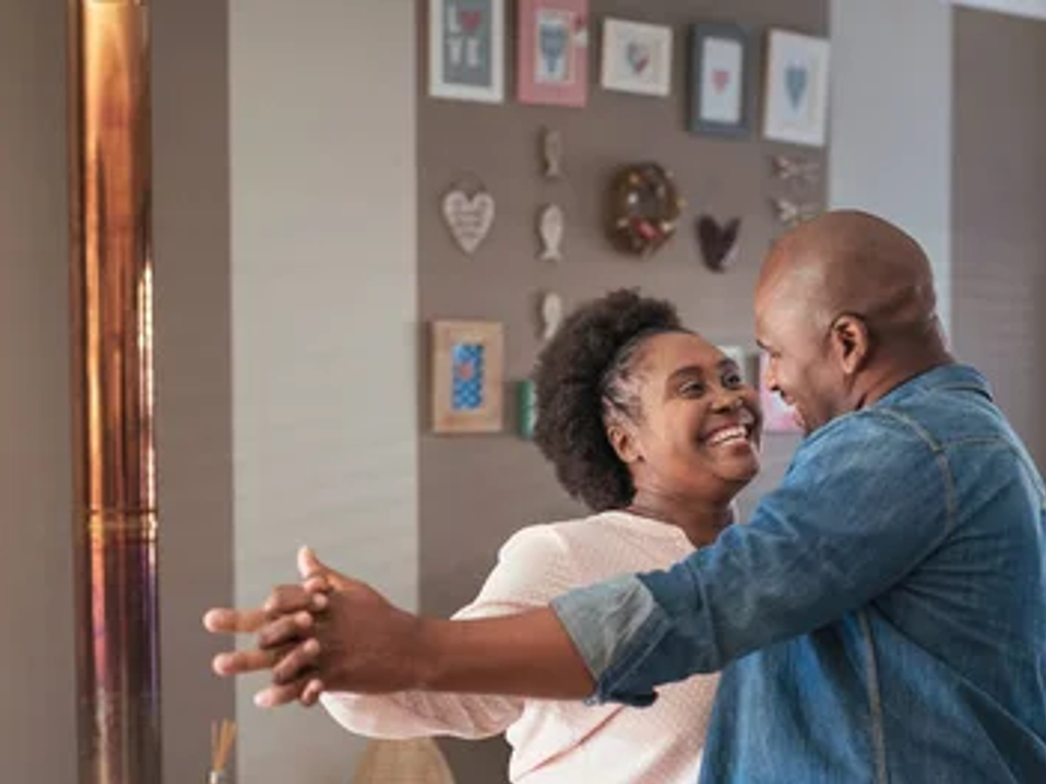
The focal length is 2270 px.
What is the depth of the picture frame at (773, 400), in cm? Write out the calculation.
Opposite edges: (765, 352), (775, 434)
Actual size ≈ 20.6 cm
Size in the image = √((775 − 765)² + (434 − 352)²) = 83 px
Depth = focal length × actual size / size in the image = 2270 × 20.6 / 83 = 563.4 cm
